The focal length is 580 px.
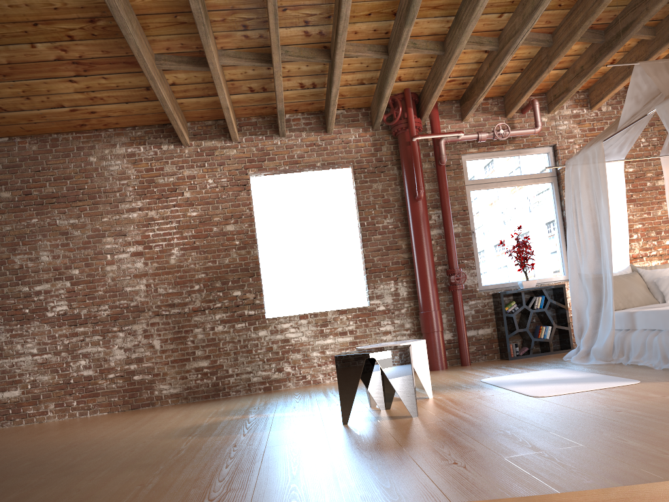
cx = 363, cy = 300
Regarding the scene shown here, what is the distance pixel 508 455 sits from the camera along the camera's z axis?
8.83 feet

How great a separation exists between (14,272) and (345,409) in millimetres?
4903

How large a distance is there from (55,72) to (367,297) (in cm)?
410

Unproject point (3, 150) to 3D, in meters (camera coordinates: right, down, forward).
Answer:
(-4.24, -1.77, 6.78)

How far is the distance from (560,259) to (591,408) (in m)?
4.40

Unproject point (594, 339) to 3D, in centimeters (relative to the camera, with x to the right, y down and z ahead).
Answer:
(234, 39, 581)

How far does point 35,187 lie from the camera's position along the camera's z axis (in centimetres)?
680

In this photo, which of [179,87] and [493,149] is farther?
[493,149]

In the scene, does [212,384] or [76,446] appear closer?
[76,446]

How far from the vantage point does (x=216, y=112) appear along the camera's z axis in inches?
270

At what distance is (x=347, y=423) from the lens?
4.06 metres

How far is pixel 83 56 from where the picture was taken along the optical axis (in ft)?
17.5

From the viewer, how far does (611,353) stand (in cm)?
544

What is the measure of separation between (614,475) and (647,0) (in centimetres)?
500

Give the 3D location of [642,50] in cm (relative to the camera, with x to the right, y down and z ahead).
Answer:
(311, -281, 645)

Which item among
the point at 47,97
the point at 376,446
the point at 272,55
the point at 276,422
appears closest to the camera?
the point at 376,446

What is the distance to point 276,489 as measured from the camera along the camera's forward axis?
2604mm

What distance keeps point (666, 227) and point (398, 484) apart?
22.2ft

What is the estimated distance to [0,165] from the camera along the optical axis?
6767mm

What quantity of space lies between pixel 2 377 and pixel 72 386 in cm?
78

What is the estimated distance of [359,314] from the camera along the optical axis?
23.5ft

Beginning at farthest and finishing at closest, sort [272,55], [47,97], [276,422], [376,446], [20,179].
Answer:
1. [20,179]
2. [47,97]
3. [272,55]
4. [276,422]
5. [376,446]

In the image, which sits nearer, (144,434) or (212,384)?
(144,434)
